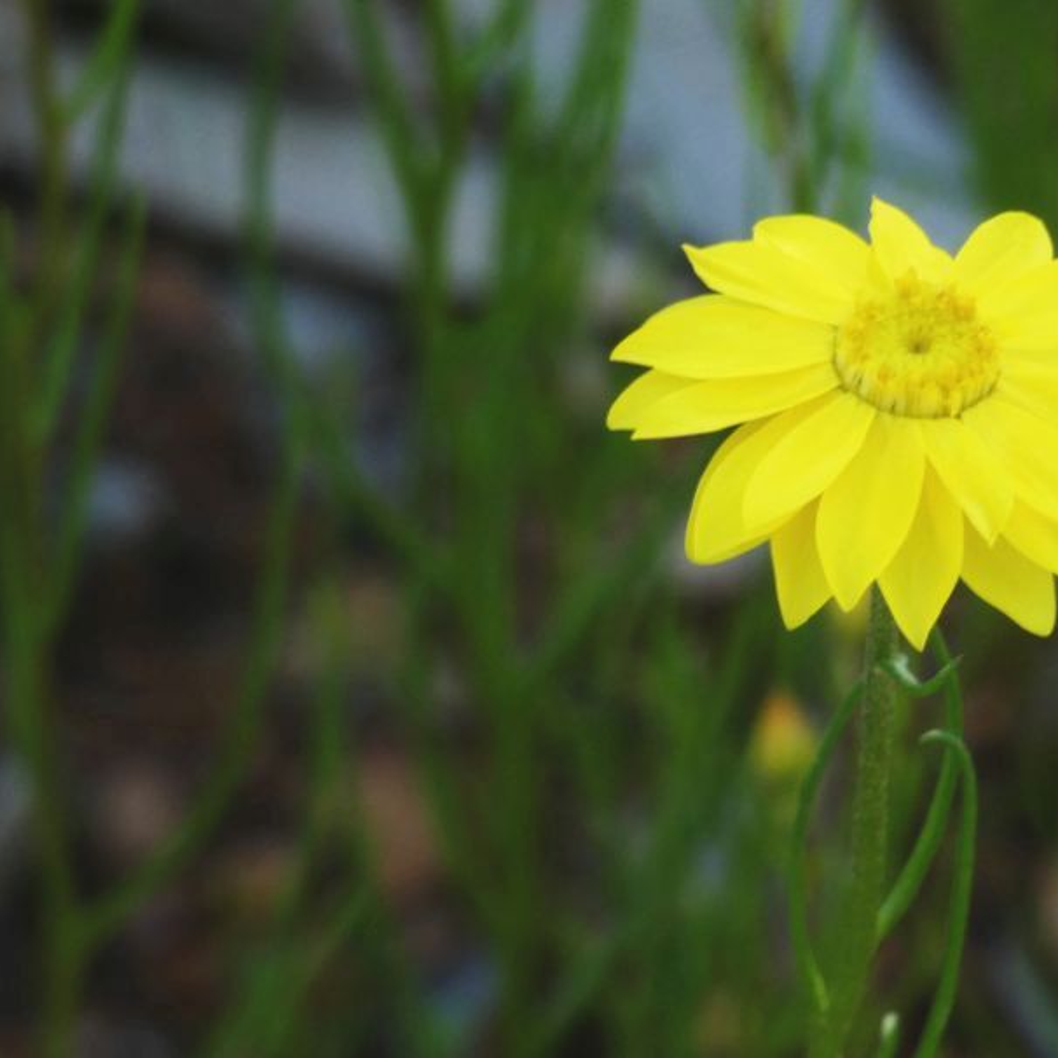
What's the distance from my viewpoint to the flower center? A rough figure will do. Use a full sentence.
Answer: Measured from the camera, the flower center is 170 millimeters away.
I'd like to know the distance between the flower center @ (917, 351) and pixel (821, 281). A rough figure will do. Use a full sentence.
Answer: The segment joining the flower center @ (917, 351) and pixel (821, 281) has a length of 8 millimeters.
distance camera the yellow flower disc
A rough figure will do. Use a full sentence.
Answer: The yellow flower disc lies at roughly 168 millimeters from the camera.
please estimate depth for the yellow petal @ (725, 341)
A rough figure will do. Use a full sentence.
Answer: Relative to the camera, the yellow petal @ (725, 341) sits at a depth of 169 millimeters.
